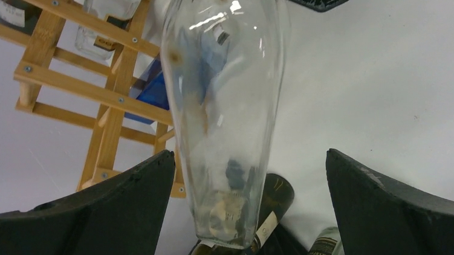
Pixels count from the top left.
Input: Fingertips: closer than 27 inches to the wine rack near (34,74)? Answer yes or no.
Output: Yes.
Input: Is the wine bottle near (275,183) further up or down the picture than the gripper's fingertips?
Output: Down.
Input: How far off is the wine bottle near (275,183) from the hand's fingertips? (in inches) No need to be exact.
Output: 13 inches.
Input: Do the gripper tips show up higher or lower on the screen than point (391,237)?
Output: Higher.
